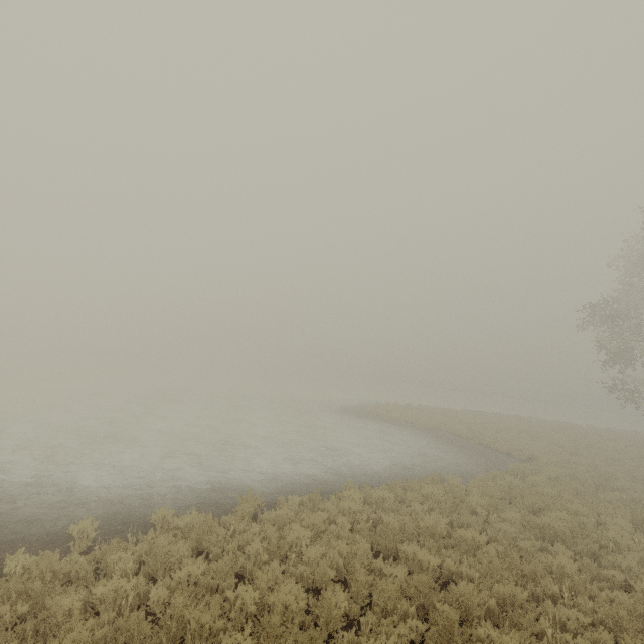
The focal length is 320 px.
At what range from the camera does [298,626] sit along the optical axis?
4.91 m

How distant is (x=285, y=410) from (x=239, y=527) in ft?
61.4

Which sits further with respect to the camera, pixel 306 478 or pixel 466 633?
pixel 306 478

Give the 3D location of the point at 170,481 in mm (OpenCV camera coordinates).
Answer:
(-4953, 5216, 10531)

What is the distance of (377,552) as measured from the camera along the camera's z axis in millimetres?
7754

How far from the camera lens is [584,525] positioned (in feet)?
30.6

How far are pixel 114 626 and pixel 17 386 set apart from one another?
26407 mm

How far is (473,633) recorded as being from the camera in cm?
535

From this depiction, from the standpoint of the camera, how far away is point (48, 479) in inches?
383

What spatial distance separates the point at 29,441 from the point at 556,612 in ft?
57.2

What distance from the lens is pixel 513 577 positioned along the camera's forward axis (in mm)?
6746

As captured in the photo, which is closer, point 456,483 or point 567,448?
point 456,483

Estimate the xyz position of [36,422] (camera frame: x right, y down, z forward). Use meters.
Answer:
(-13.73, 4.82, 15.50)

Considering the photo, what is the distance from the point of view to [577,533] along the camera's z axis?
29.0 ft

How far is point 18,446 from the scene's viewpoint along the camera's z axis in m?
12.2

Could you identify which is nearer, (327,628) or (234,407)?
(327,628)

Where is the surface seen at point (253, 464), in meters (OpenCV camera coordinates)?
(-2.79, 5.76, 13.02)

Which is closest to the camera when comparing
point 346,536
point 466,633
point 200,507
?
point 466,633

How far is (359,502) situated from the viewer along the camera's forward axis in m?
9.16

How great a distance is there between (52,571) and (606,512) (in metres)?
15.7

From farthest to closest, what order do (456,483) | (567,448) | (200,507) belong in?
(567,448)
(456,483)
(200,507)

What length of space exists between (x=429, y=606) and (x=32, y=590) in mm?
6636
